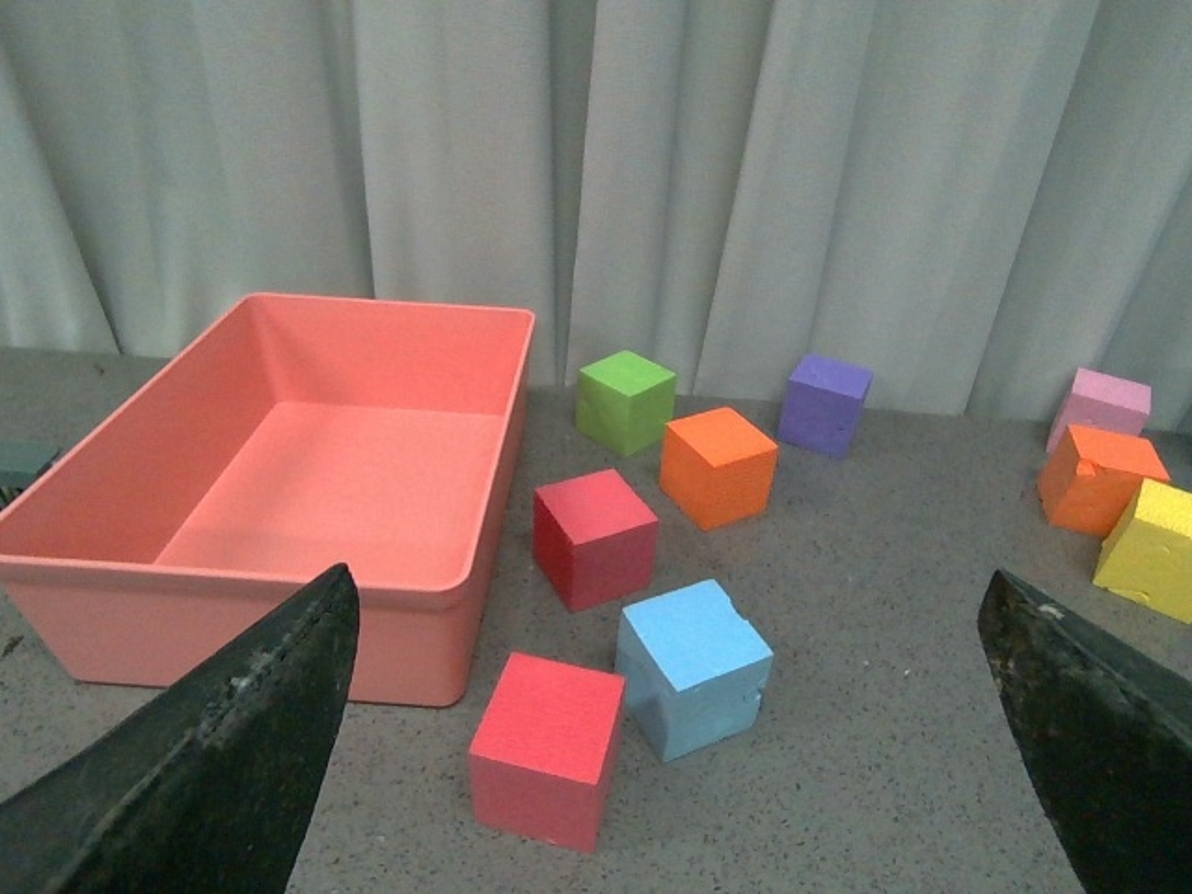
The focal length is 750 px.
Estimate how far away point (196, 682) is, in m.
0.074
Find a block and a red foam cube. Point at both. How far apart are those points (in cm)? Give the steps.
Block: pixel (548, 734), depth ≈ 33.0 cm
Red foam cube: pixel (593, 526), depth ≈ 45.3 cm
Offset in the image plane ≈ 8.4 cm
Depth offset = 45.3 - 33.0 = 12.3 cm
Total distance = √(offset in the image plane² + depth offset²) = √(8.4² + 12.3²) = 14.9 cm
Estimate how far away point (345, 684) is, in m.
0.094
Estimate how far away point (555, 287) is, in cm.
68.0
